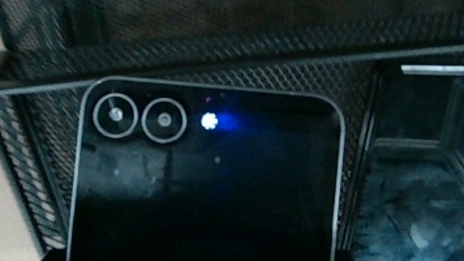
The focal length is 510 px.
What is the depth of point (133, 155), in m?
0.140
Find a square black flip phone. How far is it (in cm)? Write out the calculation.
Location: (205, 213)
Endpoints: (72, 225), (332, 248)
Size in pixels = sqrt((332 - 72)**2 + (248 - 225)**2) = 261 px
Physical size ~ 7.3 cm
Depth = focal length * physical size / size in pixels = 510 * 7.3 / 261 = 14.3 cm
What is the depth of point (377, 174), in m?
0.208
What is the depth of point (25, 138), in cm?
18.4
